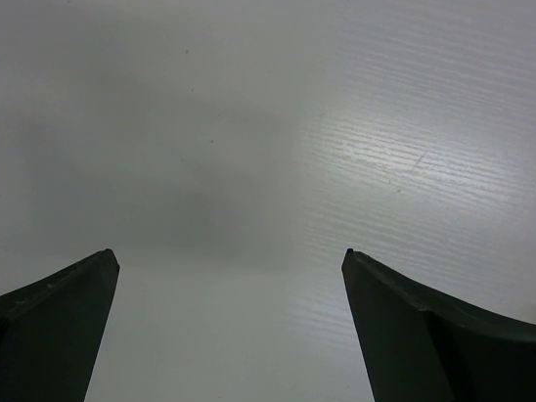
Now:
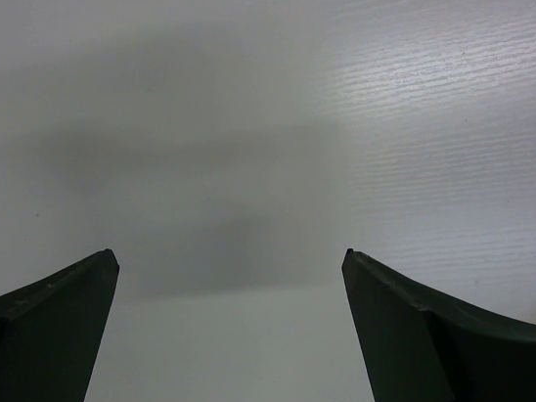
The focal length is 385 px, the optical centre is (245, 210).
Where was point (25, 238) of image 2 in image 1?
[185, 158]
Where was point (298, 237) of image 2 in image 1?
[446, 261]
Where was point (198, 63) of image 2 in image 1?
[449, 74]
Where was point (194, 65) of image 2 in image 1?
[445, 74]
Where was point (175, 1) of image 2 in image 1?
[461, 13]
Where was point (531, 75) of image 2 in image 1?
out of view
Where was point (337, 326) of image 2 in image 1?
hidden
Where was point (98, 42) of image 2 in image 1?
[373, 12]
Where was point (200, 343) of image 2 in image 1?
[301, 328]
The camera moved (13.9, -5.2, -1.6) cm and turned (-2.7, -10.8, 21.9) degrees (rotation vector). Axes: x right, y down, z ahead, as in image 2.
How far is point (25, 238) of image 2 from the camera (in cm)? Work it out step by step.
Same point in image 1: (185, 158)
Lens distortion: small
With the camera's turn undone = (185, 158) rotated by (2.7, 10.8, -21.9) degrees = (238, 153)
Parallax in x = 238 - 25 = 213 px
Pixels from centre = 238 - 245 = -7 px
Depth = (focal length × move right - pixels from centre × move ahead) / parallax = (385 × 13.9 - (-7) × (-1.6)) / 213 = (5351.5 - 11.2) / 213 = 5340.3 / 213 = 25.1 cm
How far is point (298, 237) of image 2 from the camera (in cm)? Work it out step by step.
Same point in image 1: (446, 261)
Lens distortion: small
With the camera's turn undone = (446, 261) rotated by (2.7, 10.8, -21.9) degrees = (550, 145)
Parallax in x = 550 - 298 = 252 px
Pixels from centre = 550 - 245 = 305 px
Depth = (focal length × move right - pixels from centre × move ahead) / parallax = (385 × 13.9 - 305 × (-1.6)) / 252 = (5351.5 - (-488)) / 252 = 5839.5 / 252 = 23.2 cm
